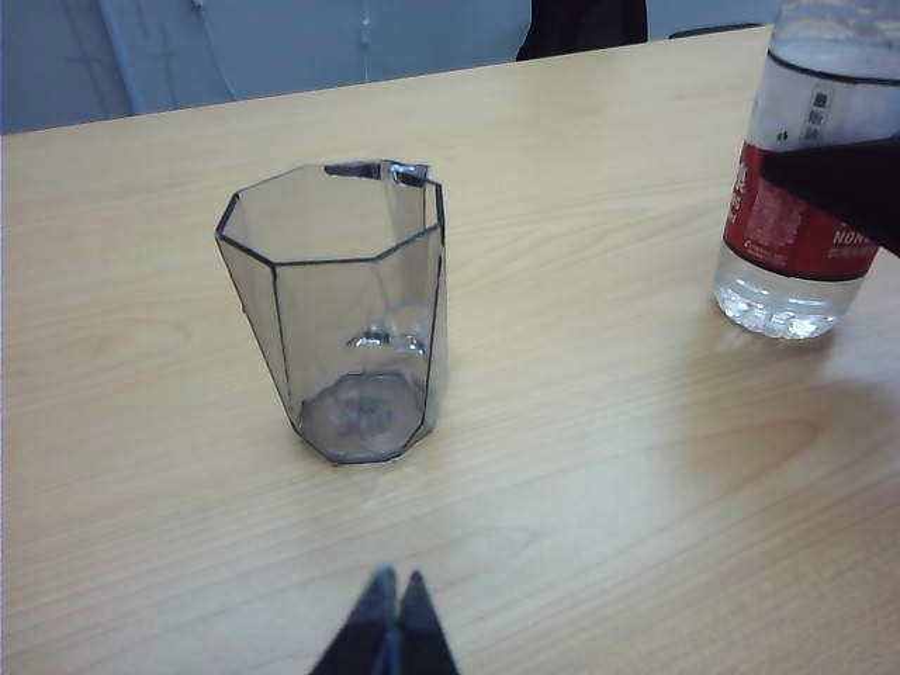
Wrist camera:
- Estimate the mug's real width, not how big it looks in the image. Write numbers in words.
- seven centimetres
- How long do you think the mug is? Write numbers in words.
- twelve centimetres
- What's the depth to the mug? Write numbers in words.
- twenty-one centimetres
- Range to the bottle? Write numbers in words.
- thirty centimetres
